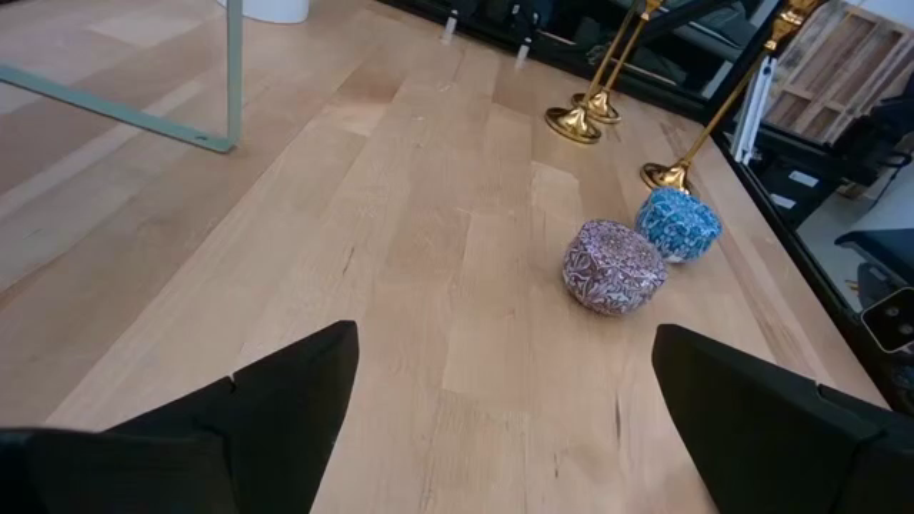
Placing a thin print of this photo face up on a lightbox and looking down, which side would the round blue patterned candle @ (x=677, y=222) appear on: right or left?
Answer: Right.
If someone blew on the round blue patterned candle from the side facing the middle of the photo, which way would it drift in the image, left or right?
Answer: Right.
